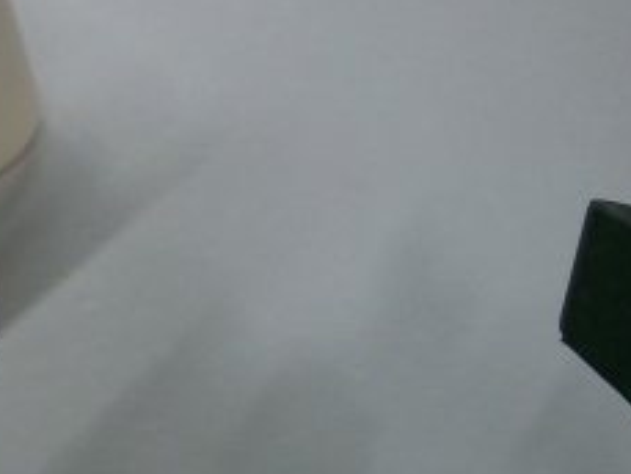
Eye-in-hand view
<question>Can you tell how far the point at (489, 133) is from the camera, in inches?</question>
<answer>About 7.0in.</answer>
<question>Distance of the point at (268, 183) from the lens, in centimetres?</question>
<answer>The depth is 16.2cm.</answer>
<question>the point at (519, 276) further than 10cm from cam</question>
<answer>yep</answer>
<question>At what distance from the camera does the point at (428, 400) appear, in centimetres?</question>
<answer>It's roughly 13.4cm from the lens.</answer>
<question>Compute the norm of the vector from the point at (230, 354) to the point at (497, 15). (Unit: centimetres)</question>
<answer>Just about 14.6cm.</answer>
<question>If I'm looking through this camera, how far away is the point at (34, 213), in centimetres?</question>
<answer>I'd say 15.0cm.</answer>
